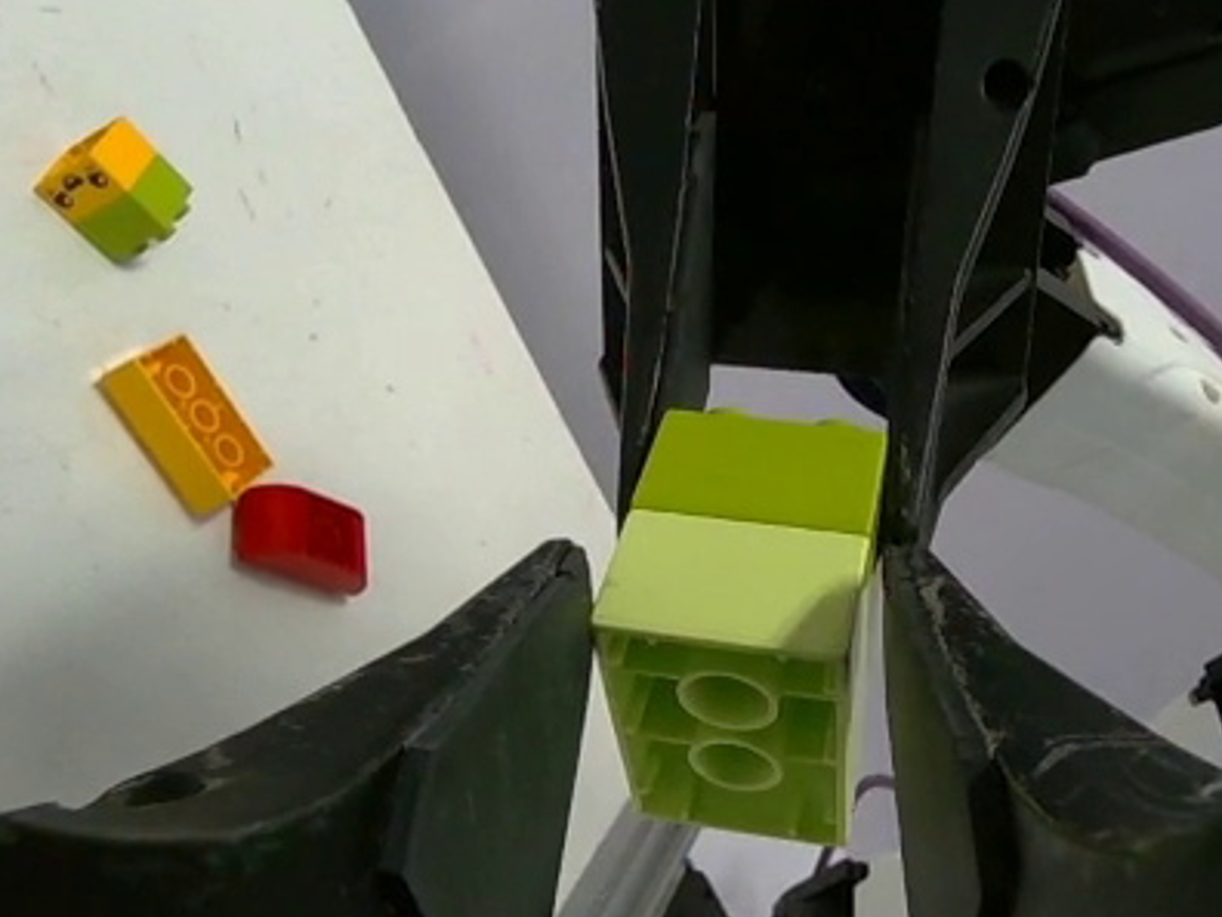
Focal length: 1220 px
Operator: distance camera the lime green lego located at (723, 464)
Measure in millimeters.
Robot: 163 mm
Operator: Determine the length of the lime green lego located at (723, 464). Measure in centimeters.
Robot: 3.1 cm
